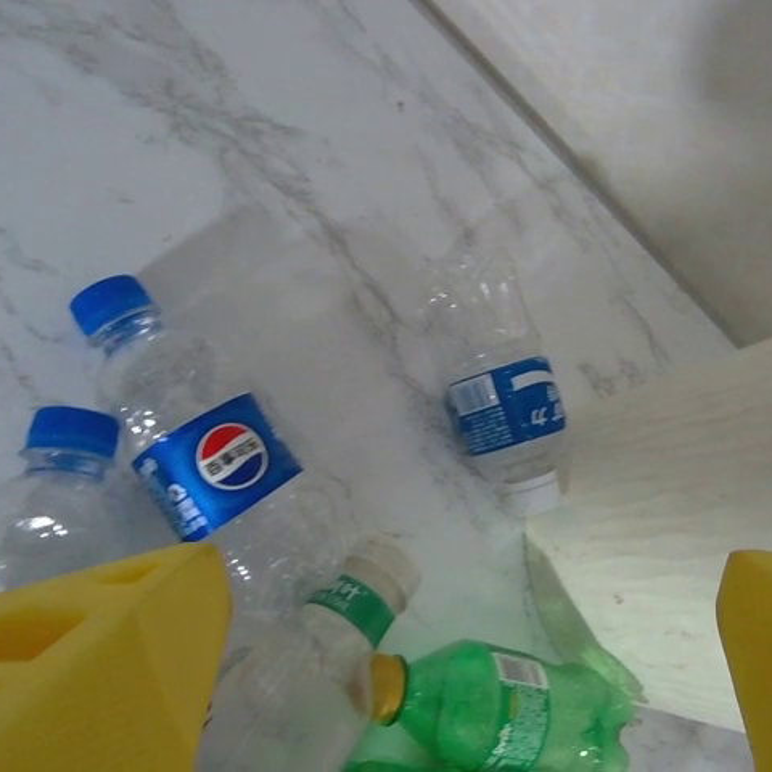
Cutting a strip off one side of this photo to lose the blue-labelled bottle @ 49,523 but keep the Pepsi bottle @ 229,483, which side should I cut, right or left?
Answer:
Left.
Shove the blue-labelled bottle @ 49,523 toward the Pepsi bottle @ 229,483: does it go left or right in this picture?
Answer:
Right.
